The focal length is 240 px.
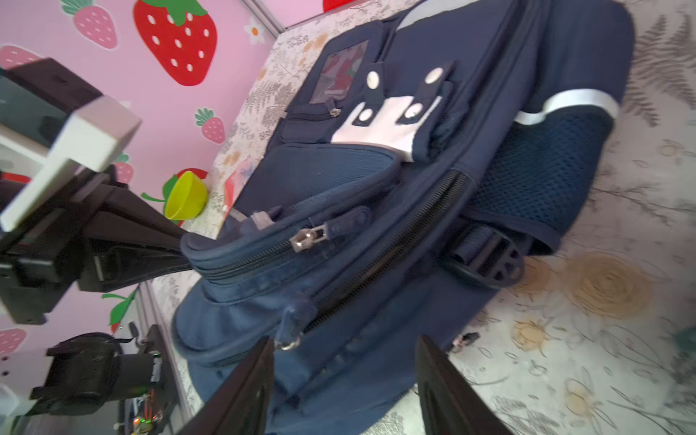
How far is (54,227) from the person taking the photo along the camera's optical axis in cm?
15.0

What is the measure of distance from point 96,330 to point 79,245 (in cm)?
71.1

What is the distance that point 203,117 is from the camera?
25.98 inches

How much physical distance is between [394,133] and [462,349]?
0.555 ft

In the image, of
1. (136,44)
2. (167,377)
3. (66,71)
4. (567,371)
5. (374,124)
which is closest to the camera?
(66,71)

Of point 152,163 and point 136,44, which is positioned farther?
point 152,163

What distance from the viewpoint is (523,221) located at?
0.470 feet

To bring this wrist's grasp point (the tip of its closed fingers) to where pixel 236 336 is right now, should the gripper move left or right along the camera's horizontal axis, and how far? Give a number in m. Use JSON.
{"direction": "left", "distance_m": 0.058}

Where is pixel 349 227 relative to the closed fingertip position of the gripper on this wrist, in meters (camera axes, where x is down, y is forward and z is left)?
(-0.042, 0.040, -0.004)

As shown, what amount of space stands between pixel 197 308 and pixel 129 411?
0.471 metres

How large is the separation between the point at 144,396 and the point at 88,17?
680 mm

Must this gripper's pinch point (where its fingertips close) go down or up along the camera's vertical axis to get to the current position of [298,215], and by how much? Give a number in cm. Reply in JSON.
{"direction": "up", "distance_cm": 4.9}

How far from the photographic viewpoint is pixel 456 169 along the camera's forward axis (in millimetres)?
155

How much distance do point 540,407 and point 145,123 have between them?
800mm

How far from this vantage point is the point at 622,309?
0.149 m

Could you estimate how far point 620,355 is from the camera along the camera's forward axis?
144 mm

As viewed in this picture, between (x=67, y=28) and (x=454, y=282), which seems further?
(x=67, y=28)

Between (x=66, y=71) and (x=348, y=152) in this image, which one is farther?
(x=348, y=152)

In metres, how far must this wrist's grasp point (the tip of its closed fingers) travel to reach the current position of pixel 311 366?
0.044

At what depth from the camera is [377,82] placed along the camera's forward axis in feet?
0.745

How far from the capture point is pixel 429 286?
5.92 inches

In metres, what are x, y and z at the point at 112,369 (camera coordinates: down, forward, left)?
(0.232, 0.381, 0.363)

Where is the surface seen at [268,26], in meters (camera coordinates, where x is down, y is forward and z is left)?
(-0.495, 0.695, 0.216)

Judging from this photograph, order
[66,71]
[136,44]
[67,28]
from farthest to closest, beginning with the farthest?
[136,44] > [67,28] > [66,71]

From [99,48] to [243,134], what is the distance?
12.15 inches

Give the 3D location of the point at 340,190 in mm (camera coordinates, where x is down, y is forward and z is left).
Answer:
(-12, 142, 2)

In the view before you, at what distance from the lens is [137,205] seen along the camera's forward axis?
7.45 inches
